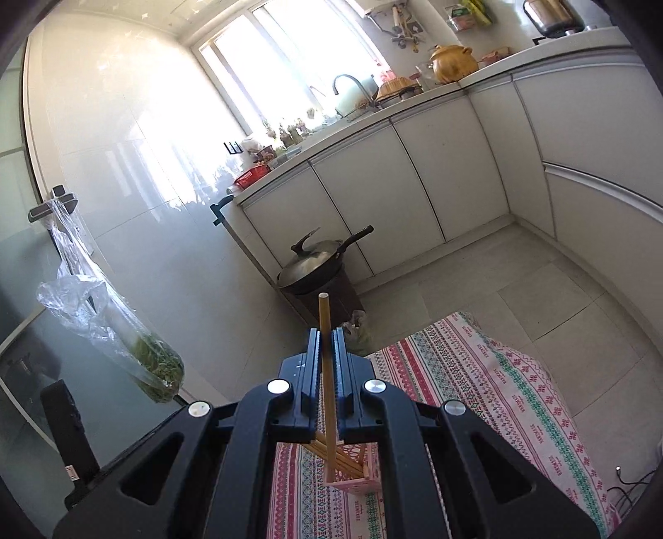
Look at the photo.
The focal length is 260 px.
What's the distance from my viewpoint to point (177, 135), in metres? 0.877 metres
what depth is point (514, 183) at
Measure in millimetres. 864 millimetres
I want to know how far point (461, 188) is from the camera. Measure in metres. 1.019 metres
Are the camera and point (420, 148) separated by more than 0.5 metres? yes
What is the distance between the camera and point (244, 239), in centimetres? 110.5 centimetres
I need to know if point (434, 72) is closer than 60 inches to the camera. yes
